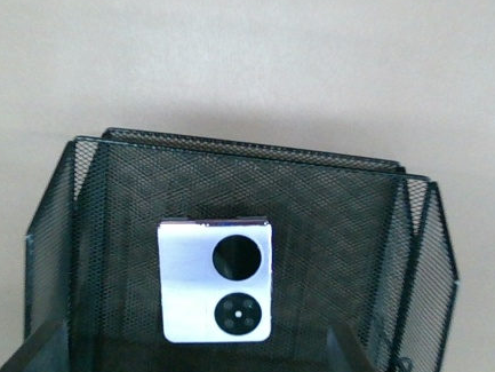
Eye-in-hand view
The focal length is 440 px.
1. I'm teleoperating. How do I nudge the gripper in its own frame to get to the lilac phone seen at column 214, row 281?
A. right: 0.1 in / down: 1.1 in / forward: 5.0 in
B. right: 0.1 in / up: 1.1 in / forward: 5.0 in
A.
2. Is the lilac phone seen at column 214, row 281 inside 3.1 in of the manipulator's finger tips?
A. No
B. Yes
A.
